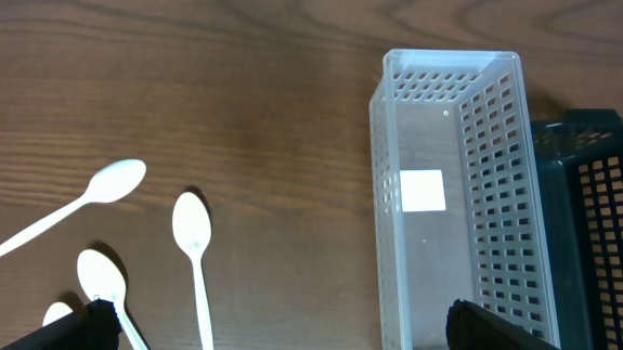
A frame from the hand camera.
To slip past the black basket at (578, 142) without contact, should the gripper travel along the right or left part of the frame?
Left.
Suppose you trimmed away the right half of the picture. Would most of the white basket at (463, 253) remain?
No.
